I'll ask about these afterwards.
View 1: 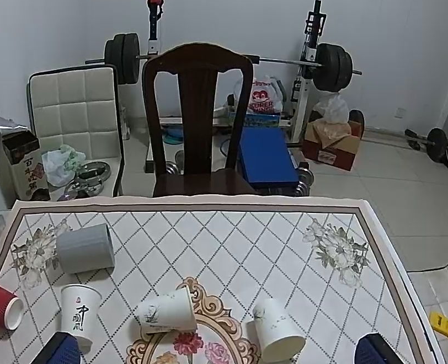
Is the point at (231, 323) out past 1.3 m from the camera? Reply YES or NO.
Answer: NO
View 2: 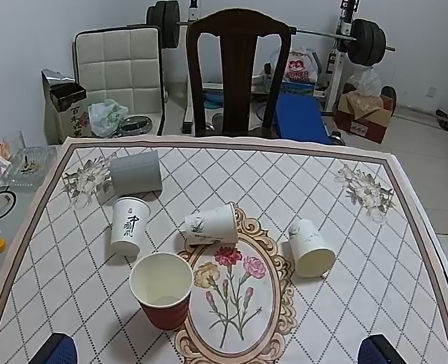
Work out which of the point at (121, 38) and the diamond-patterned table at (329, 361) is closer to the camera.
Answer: The diamond-patterned table at (329, 361)
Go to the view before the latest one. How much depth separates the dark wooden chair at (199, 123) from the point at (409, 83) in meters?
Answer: 1.17 m
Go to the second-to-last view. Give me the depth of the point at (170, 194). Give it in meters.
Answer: 1.40 m
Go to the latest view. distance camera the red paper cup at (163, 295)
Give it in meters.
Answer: 0.45 m
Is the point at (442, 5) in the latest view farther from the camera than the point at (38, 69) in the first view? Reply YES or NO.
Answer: YES
